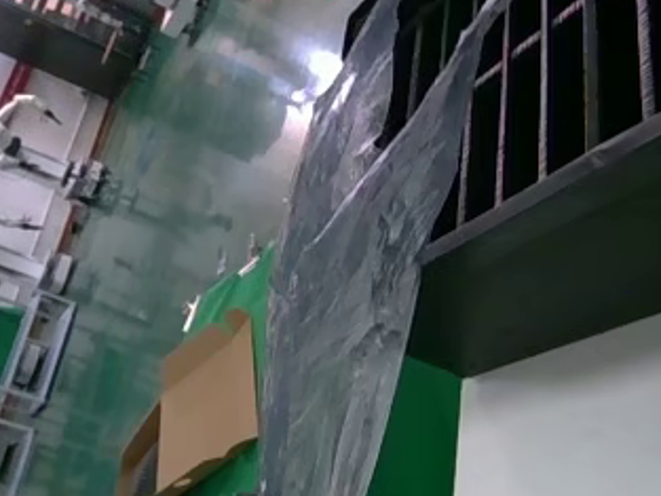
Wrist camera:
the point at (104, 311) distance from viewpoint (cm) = 575
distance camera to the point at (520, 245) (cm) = 52
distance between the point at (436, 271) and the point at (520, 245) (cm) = 6
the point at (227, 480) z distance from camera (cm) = 110
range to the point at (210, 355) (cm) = 129
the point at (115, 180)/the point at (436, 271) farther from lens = point at (115, 180)
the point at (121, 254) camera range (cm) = 594
